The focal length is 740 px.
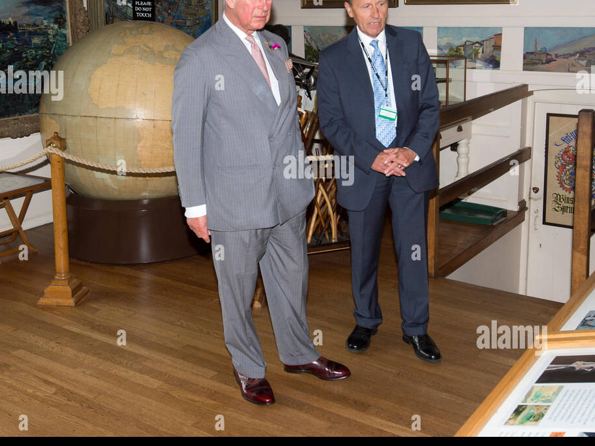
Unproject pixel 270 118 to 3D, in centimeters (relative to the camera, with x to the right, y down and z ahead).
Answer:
(-13, -49, 347)

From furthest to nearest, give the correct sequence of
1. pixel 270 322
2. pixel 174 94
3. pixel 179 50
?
pixel 179 50
pixel 270 322
pixel 174 94

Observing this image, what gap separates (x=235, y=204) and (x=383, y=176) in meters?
0.92

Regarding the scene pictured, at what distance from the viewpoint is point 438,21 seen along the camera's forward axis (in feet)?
25.5

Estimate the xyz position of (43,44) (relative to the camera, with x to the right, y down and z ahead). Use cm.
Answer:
(-240, -169, 705)

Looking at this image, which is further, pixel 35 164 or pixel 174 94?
pixel 35 164

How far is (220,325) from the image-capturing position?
488cm

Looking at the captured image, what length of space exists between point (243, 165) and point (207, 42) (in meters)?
0.58

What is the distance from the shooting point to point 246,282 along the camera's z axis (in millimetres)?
3639

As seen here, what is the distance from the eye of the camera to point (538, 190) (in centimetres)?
791

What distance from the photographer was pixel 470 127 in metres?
7.98

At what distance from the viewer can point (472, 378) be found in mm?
4055

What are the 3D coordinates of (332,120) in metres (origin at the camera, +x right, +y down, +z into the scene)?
(0.19, -0.56, 4.01)

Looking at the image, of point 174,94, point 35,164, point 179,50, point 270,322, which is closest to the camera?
point 174,94

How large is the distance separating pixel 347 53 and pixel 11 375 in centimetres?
258

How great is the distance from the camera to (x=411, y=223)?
406 cm

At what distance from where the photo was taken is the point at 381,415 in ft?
12.2

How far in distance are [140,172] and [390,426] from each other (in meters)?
2.71

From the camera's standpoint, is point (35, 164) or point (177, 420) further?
point (35, 164)

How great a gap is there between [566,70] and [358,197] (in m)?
4.02

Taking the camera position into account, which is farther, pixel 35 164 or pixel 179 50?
pixel 35 164

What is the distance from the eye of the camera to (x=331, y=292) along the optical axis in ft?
17.8

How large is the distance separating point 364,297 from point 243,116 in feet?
4.76
